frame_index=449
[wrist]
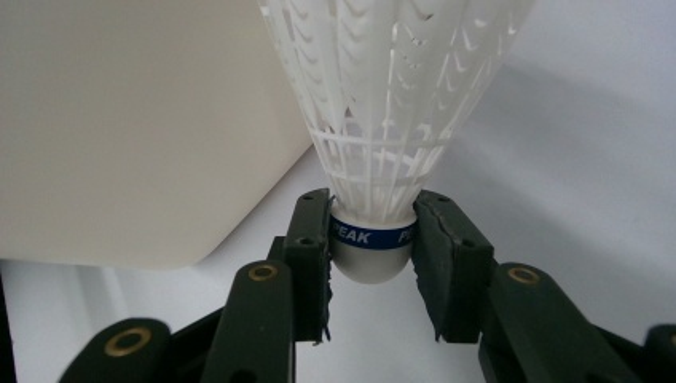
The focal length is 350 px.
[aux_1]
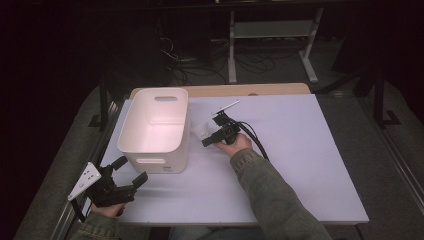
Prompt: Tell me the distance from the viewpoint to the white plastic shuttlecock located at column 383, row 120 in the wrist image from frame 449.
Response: Approximately 6 cm.

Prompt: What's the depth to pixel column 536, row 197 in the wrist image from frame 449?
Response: Approximately 12 cm.

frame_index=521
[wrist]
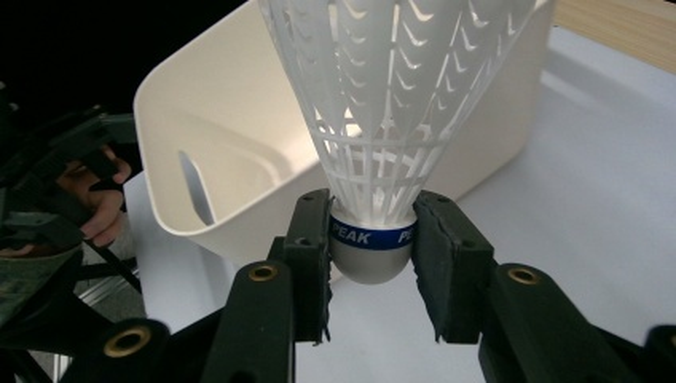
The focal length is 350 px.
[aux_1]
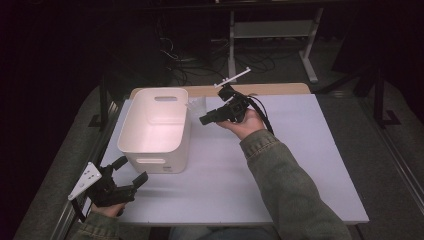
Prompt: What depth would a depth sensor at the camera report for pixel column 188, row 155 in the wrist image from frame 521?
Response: Approximately 28 cm.

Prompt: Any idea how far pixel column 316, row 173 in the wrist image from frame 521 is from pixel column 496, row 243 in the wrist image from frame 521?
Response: Approximately 17 cm.

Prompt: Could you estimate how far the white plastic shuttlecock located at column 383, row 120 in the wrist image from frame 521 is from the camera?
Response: Approximately 6 cm.

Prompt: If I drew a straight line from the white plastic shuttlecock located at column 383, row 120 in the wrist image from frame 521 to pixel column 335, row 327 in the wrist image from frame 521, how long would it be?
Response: Approximately 24 cm.

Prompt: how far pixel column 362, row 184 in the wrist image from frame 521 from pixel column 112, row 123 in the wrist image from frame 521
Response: Approximately 28 cm.

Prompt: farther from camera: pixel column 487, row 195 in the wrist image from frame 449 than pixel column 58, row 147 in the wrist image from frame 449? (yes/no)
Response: Yes.

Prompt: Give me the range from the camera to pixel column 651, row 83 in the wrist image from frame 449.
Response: Approximately 12 cm.

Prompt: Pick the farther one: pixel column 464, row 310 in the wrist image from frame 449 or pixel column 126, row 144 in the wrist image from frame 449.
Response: Pixel column 126, row 144 in the wrist image from frame 449.

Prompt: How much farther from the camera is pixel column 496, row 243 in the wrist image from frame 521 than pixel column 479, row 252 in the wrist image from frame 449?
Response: 19 cm.

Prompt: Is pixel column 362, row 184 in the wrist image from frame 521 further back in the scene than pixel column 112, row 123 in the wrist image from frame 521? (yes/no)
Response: No.

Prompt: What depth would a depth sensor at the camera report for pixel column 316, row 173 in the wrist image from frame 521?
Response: Approximately 17 cm.

